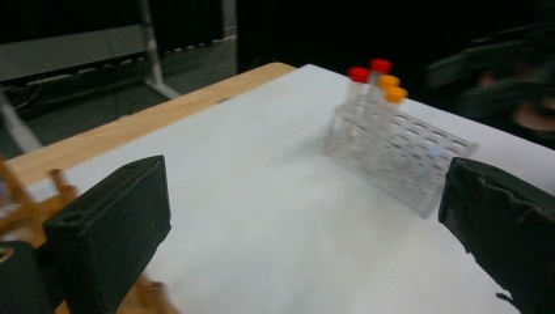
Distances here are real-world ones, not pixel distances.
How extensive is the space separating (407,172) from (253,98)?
0.982 ft

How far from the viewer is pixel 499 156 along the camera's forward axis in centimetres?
44.0

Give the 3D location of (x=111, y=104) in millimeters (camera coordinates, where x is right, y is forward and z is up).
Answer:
(-961, 1640, 311)

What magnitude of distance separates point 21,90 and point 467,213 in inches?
85.93

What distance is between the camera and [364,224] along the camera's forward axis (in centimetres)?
31.3

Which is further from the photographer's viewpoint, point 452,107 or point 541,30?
point 452,107

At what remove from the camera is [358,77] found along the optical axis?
1.073 ft

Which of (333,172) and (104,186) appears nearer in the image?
(104,186)

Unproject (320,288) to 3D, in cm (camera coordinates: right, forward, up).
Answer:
(3.8, 25.2, -11.6)

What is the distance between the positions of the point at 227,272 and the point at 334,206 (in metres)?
0.143

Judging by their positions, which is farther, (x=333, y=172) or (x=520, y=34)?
(x=333, y=172)

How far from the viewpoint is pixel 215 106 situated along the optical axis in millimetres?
489

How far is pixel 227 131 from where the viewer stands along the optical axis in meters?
0.433

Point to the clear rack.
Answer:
(405, 162)

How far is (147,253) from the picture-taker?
7.8 cm

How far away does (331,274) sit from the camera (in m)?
0.263

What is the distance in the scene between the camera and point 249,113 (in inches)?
18.90

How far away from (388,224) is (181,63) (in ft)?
7.235
